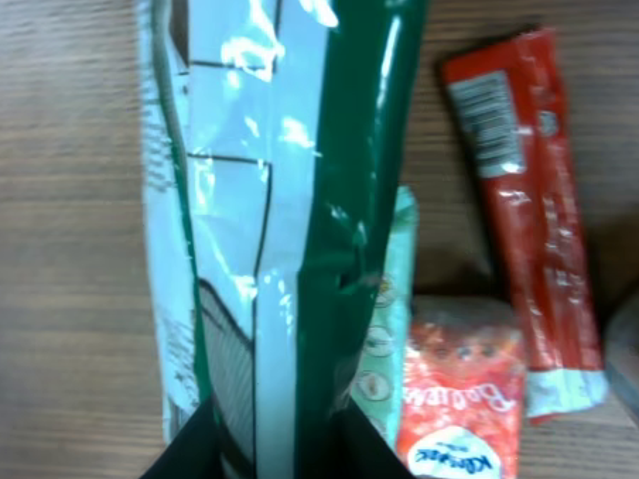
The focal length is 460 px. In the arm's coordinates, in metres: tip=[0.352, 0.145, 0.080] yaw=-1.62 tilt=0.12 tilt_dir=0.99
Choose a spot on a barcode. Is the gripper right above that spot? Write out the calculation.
Barcode: at (484, 99)
Spot straight below the gripper: (304, 236)
Error right in the image ≈ 0.055 m
Error up in the image ≈ 0.054 m
Image right, in the arm's axes = (cos(yaw), sin(yaw)) = (cos(-1.62), sin(-1.62)) = (-0.049, -0.999)
Image up, in the arm's axes = (-sin(yaw), cos(yaw)) = (0.999, -0.049)
Move = error right × image right + error up × image up = 0.055 × (-0.049, -0.999) + 0.054 × (0.999, -0.049) = (0.051, -0.058) m
Target = tip + move = (0.352, 0.145) + (0.051, -0.058) = (0.403, 0.087) m
Length of the move = √(0.051² + (-0.058)²) = 0.077 m
Lined up (within 0.02 m)? 0.077 ≥ 0.02, so no
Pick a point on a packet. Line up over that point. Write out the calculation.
Packet: at (299, 180)
Spot straight below the gripper: (304, 236)
Error right in the image ≈ 0.003 m
Error up in the image ≈ 0.051 m
Image right, in the arm's axes = (cos(yaw), sin(yaw)) = (cos(-1.62), sin(-1.62)) = (-0.049, -0.999)
Image up, in the arm's axes = (-sin(yaw), cos(yaw)) = (0.999, -0.049)
Move = error right × image right + error up × image up = 0.003 × (-0.049, -0.999) + 0.051 × (0.999, -0.049) = (0.051, -0.005) m
Target = tip + move = (0.352, 0.145) + (0.051, -0.005) = (0.403, 0.140) m
Length of the move = √(0.051² + (-0.005)²) = 0.051 m
Lined up to begin with (within 0.02 m)? 0.051 ≥ 0.02, so no
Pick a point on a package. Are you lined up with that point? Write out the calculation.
Package: at (502, 78)
Spot straight below the gripper: (304, 236)
Error right in the image ≈ 0.060 m
Error up in the image ≈ 0.060 m
Image right, in the arm's axes = (cos(yaw), sin(yaw)) = (cos(-1.62), sin(-1.62)) = (-0.049, -0.999)
Image up, in the arm's axes = (-sin(yaw), cos(yaw)) = (0.999, -0.049)
Move = error right × image right + error up × image up = 0.060 × (-0.049, -0.999) + 0.060 × (0.999, -0.049) = (0.057, -0.063) m
Target = tip + move = (0.352, 0.145) + (0.057, -0.063) = (0.409, 0.082) m
Length of the move = √(0.057² + (-0.063)²) = 0.085 m
Lined up (within 0.02 m)? 0.085 ≥ 0.02, so no
